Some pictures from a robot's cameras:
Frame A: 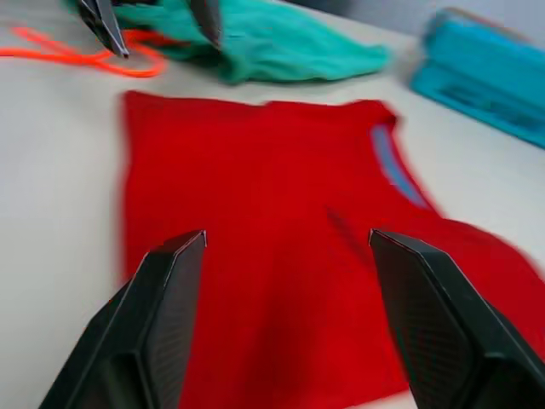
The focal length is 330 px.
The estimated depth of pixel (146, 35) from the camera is 32.9 cm.
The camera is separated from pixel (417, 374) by 7.1 cm.
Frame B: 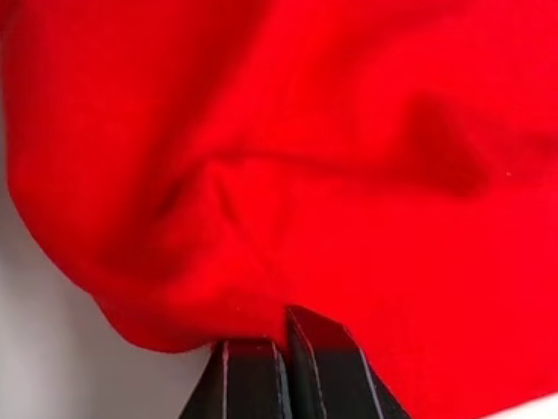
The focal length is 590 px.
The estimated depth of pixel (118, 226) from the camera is 9.9 cm.
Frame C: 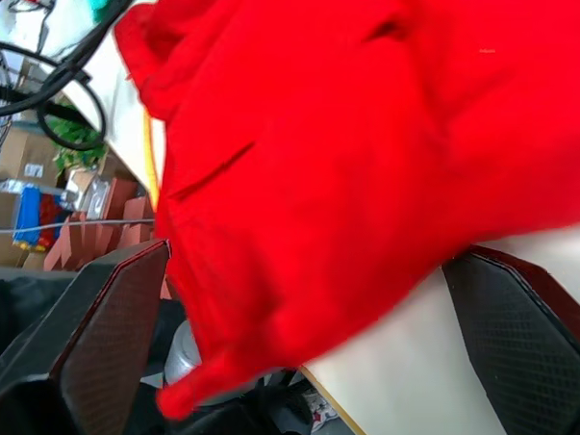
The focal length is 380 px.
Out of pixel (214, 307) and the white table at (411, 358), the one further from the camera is pixel (214, 307).
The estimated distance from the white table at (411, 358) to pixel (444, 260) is 3.2 cm.
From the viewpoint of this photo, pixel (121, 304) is 7.3 cm away.
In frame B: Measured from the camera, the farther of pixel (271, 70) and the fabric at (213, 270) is pixel (271, 70).
